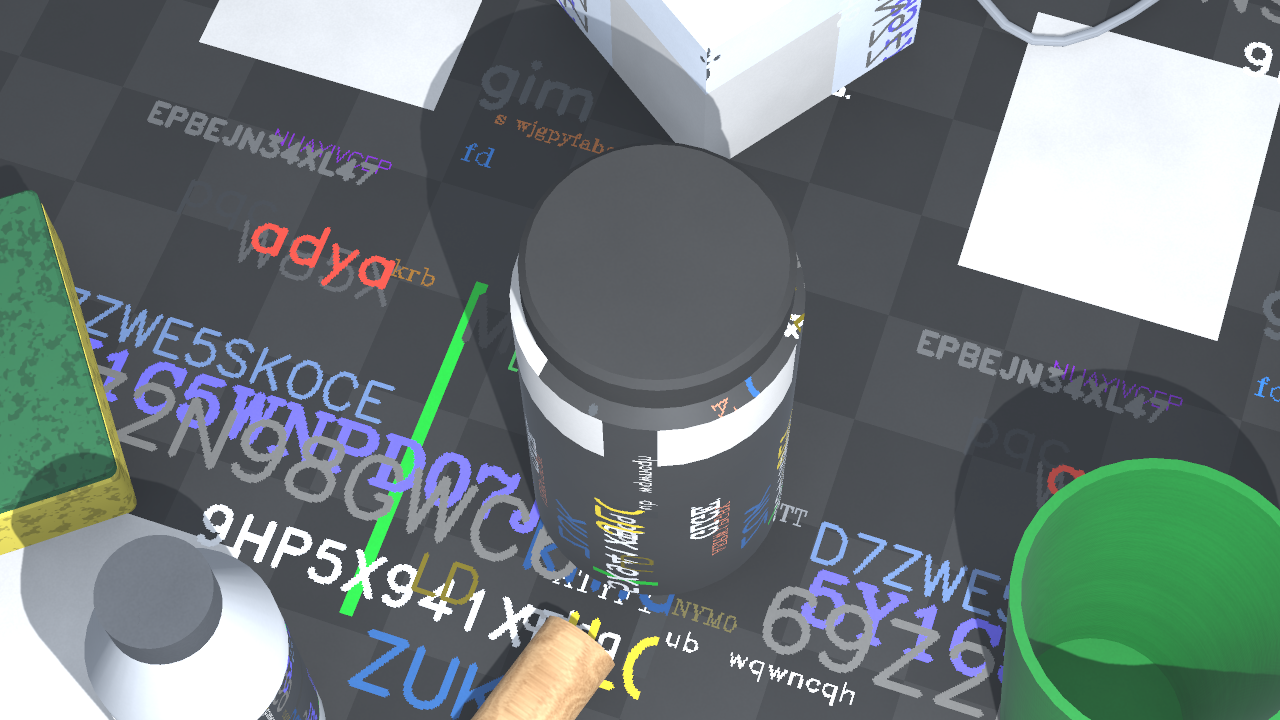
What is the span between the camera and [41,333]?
2.325 ft

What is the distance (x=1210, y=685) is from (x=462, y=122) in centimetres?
30.7

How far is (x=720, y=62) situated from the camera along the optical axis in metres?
0.712

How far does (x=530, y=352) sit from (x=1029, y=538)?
0.453 feet

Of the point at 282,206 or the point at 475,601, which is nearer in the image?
the point at 475,601

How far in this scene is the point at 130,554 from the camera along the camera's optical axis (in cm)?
57.9

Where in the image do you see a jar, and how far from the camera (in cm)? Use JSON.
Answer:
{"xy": [657, 363], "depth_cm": 57.3}

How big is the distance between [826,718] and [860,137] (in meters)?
0.202

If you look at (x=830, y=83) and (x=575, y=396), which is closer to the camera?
(x=575, y=396)

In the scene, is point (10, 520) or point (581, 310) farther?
point (10, 520)

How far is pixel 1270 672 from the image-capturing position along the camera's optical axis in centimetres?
61.6

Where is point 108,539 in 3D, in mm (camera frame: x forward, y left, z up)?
(718, 165, -56)

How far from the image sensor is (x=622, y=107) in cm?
78.2

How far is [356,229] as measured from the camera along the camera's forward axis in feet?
2.505

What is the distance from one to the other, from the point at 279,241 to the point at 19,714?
0.174 m

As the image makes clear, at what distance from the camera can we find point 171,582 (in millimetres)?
576

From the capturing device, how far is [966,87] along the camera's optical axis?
30.89 inches

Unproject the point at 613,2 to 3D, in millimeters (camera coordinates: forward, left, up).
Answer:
(749, 9, 116)
